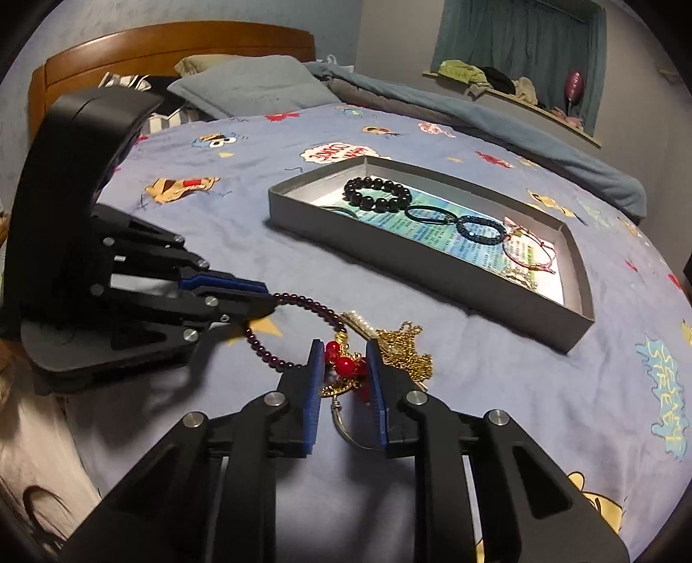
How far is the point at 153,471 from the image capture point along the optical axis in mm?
42

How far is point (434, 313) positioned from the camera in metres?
0.168

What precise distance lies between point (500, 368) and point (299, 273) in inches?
5.91

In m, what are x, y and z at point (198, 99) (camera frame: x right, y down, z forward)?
(-0.492, -0.627, 0.648)

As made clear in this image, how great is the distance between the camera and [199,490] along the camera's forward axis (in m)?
0.045

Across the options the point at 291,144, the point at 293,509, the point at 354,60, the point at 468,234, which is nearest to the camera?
the point at 293,509

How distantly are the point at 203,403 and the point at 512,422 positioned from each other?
138 millimetres

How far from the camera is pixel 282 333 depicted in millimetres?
155

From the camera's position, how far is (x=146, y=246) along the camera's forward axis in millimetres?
125

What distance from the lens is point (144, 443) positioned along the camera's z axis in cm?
9.0

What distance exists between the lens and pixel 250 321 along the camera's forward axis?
0.528 feet

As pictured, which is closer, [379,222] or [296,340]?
[296,340]

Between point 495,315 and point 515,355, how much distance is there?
3.4 centimetres

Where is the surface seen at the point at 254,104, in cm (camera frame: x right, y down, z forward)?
(-28.3, -57.8, 68.4)

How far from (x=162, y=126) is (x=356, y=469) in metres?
1.032

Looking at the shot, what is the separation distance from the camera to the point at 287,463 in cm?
9.8

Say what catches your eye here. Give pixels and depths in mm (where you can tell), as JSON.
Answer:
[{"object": "wooden headboard", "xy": [173, 48]}, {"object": "grey tray", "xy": [372, 245], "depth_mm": 194}, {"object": "metal ring", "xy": [350, 427]}, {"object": "black bead bracelet", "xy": [376, 195]}, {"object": "dark purple bead bracelet", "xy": [264, 344]}]

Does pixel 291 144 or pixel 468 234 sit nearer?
pixel 468 234
